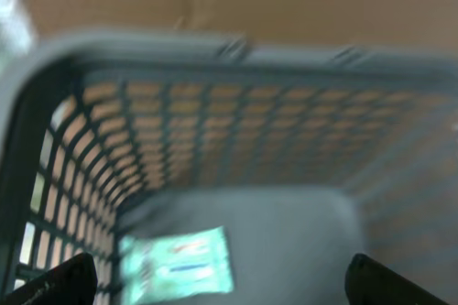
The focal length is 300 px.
Q: Measure the gap from the fingertips to the green-and-white packet at [176, 266]. Measure in m.
A: Approx. 0.315 m
